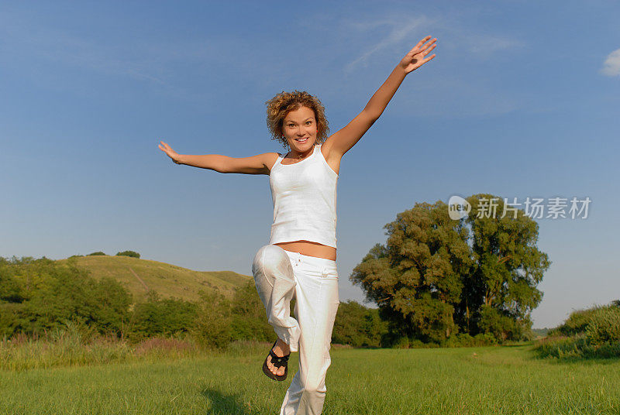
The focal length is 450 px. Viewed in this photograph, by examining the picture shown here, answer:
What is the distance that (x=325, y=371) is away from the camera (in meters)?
3.45

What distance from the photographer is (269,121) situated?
421cm

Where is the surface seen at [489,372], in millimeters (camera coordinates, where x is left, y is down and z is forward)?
(-4760, 4390, 11852)

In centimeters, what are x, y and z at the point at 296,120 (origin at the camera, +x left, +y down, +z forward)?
(12, -76, 388)

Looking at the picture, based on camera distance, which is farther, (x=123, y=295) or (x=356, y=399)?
(x=123, y=295)

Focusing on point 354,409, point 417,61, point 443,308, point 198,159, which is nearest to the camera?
point 417,61

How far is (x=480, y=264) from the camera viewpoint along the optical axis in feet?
137

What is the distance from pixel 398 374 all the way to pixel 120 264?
235 ft

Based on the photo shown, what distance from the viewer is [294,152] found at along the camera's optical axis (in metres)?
4.00

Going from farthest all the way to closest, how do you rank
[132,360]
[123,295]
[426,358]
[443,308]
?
[443,308]
[123,295]
[426,358]
[132,360]

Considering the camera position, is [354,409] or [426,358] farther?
[426,358]

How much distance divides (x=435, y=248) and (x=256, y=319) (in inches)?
777

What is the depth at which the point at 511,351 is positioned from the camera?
24.6 meters

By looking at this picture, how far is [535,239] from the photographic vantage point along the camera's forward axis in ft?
134

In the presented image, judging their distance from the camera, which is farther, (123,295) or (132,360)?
(123,295)

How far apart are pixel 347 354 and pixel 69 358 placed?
1715cm

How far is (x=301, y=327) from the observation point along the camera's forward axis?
135 inches

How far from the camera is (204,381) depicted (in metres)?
8.92

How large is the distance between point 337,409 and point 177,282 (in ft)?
240

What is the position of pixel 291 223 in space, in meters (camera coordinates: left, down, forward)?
(0.15, 0.13, 3.59)

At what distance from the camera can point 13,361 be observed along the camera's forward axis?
12672 mm

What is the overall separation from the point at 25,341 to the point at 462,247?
112 feet

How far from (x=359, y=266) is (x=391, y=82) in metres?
39.5
